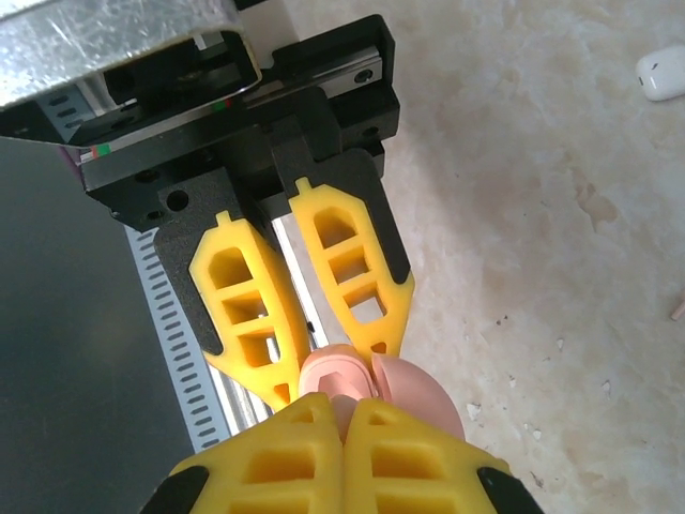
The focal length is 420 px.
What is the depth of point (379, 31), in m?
0.12
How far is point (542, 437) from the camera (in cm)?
36.5
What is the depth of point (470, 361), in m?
0.38
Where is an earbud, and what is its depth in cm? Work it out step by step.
Location: (659, 70)
Edges: (658, 50), (668, 98)
Span in pixels = sqrt((668 - 658)**2 + (98 - 50)**2) = 49 px
True span ~ 4.3 cm
Depth = focal length * true span / span in pixels = 420 * 4.3 / 49 = 36.9 cm
